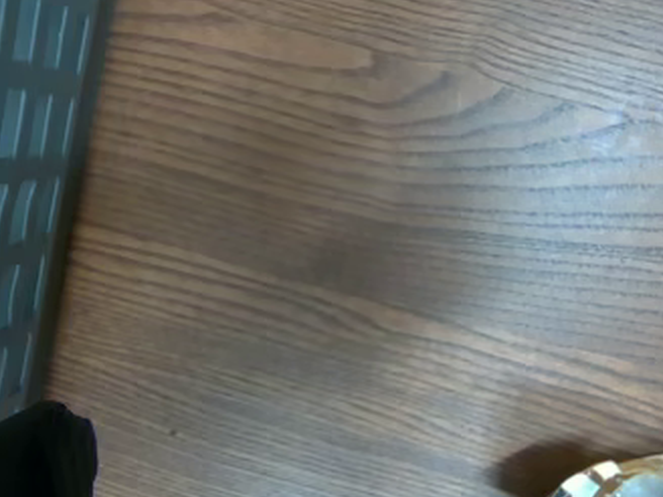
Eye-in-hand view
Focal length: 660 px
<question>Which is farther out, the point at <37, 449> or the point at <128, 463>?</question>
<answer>the point at <128, 463></answer>
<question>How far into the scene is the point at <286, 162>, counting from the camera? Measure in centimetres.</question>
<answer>33.7 cm</answer>
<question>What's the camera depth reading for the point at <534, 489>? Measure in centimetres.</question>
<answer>34.0 cm</answer>
